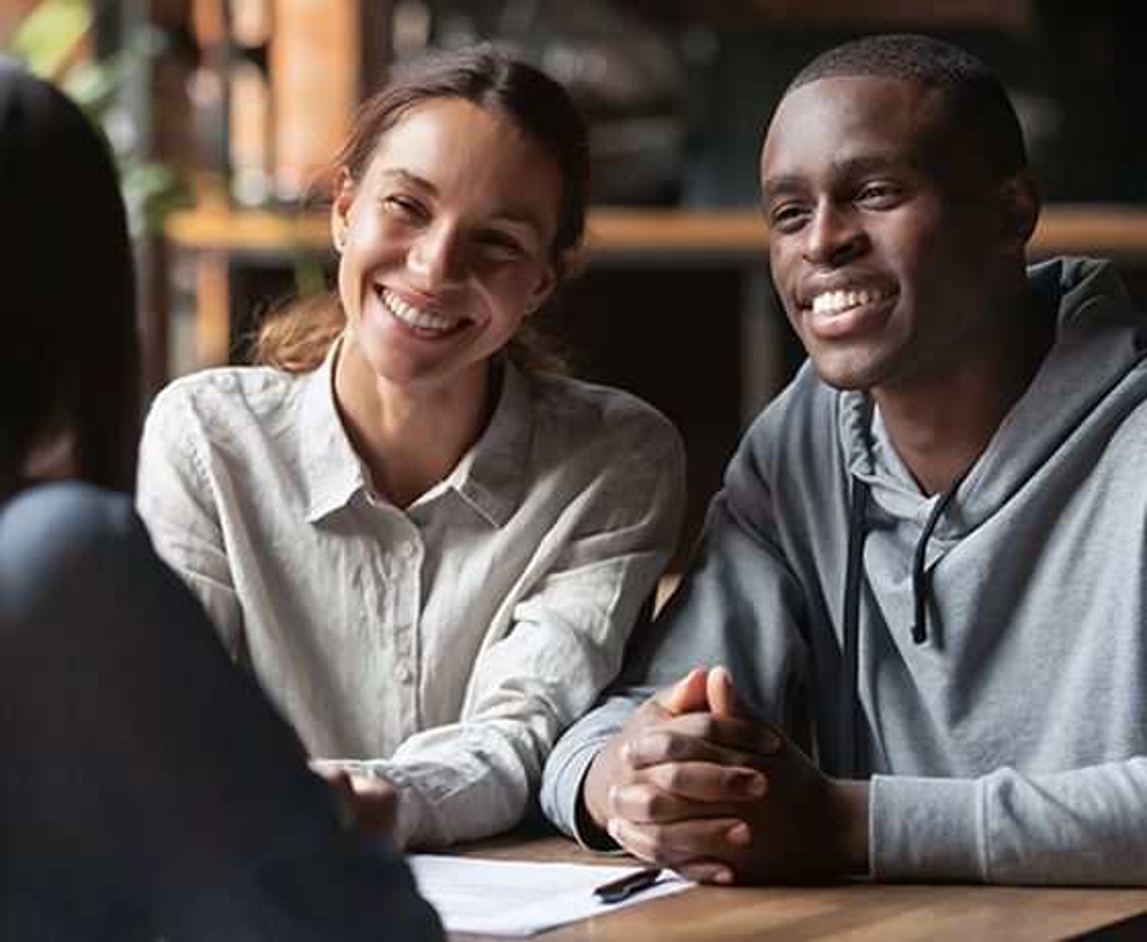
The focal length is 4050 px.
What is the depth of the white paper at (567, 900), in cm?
224.3
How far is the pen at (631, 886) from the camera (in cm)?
225.1
